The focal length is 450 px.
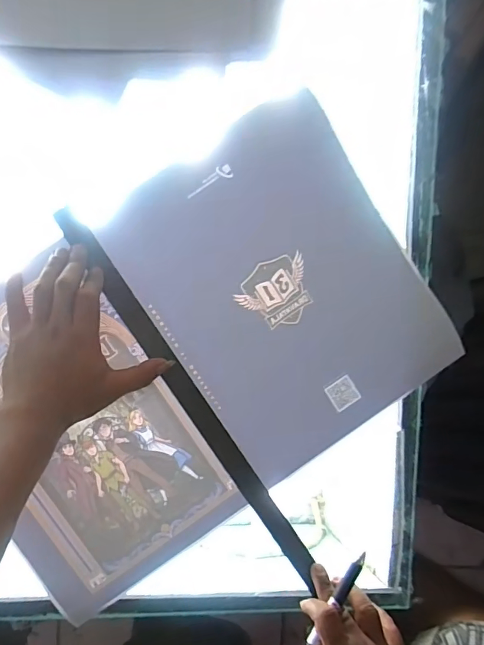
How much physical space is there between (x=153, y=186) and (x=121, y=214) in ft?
0.126

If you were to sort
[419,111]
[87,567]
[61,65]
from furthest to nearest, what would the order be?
1. [419,111]
2. [61,65]
3. [87,567]

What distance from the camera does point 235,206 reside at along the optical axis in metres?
0.466

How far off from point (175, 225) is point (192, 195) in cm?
3.2

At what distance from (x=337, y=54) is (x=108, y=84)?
253 millimetres

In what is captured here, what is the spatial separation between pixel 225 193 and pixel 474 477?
3.042 ft

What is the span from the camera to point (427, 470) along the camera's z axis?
1.149 meters

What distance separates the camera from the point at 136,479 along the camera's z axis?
16.39 inches

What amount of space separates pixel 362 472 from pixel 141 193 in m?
0.481

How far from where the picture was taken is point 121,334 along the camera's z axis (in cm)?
42.9

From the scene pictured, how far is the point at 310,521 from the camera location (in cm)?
64.9

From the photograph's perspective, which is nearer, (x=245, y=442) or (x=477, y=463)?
(x=245, y=442)

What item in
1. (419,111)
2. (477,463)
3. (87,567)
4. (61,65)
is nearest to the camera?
(87,567)

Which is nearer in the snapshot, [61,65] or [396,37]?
[61,65]

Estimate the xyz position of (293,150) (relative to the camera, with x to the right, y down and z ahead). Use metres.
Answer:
(0.043, -0.154, 0.465)

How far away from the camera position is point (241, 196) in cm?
46.6

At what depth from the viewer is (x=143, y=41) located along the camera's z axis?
0.597 m

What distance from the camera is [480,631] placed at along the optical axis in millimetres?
427

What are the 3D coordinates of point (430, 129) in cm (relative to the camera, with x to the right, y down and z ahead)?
(18.2, -18.4, 51.4)

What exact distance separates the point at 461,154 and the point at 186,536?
1.350 m

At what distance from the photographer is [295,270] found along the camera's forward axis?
470mm

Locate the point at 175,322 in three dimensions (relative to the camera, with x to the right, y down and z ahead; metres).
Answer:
(-0.072, 0.003, 0.470)

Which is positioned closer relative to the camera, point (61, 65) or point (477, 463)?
point (61, 65)
